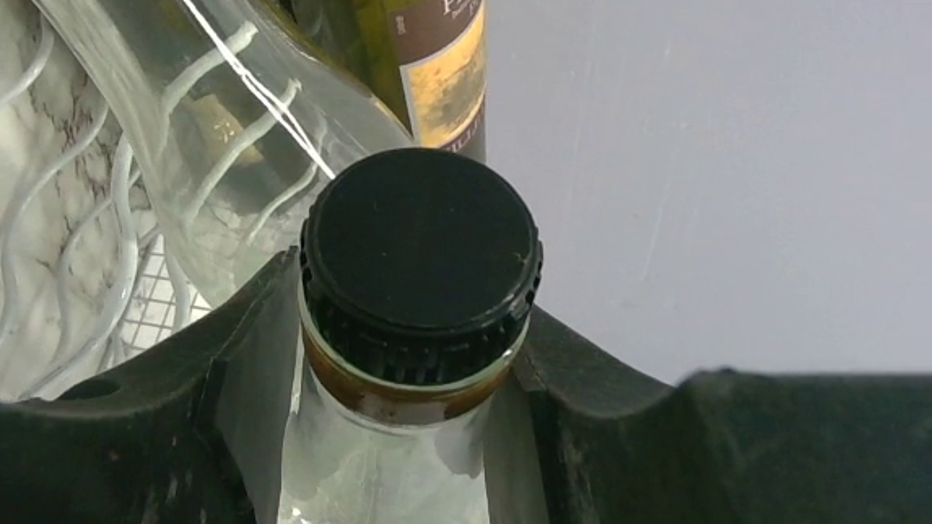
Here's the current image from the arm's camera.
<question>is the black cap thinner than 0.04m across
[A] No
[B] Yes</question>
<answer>B</answer>
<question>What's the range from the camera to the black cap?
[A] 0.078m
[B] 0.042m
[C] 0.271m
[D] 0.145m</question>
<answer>A</answer>
